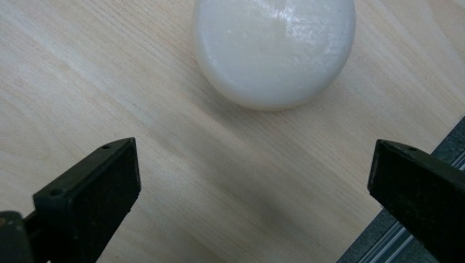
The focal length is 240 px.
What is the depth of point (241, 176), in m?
0.135
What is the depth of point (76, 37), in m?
0.123
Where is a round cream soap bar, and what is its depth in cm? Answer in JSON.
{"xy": [273, 44], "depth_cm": 8.8}
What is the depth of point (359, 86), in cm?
12.9
